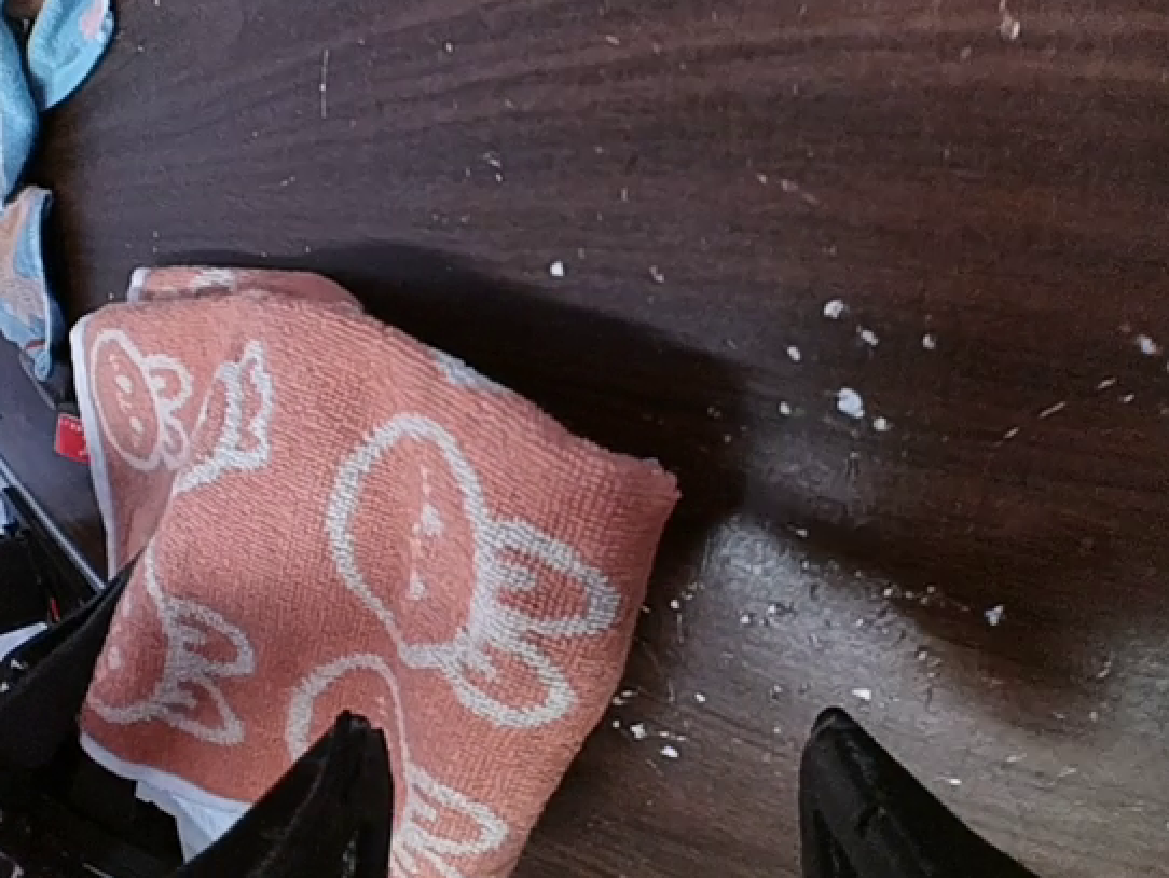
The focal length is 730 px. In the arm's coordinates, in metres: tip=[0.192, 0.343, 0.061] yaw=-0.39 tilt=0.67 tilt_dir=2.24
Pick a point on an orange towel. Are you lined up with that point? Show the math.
Orange towel: pixel (376, 538)
Where the gripper would land if lowered straight down: (733, 626)
Gap right in the image ~ -0.063 m
Gap up in the image ~ 0.015 m
Image right, in the arm's axes = (cos(yaw), sin(yaw)) = (cos(-0.39), sin(-0.39)) = (0.925, -0.380)
Image up, in the arm's axes = (-sin(yaw), cos(yaw)) = (0.380, 0.925)
Move = gap right * image right + gap up * image up = -0.063 * (0.925, -0.380) + 0.015 * (0.380, 0.925) = (-0.053, 0.038) m
Goal = tip + move = (0.192, 0.343) + (-0.053, 0.038) = (0.139, 0.381) m
Distance to move = sqrt((-0.053)**2 + 0.038**2) = 0.065 m
Lined up (within 0.02 m)? 0.065 >= 0.02, so no
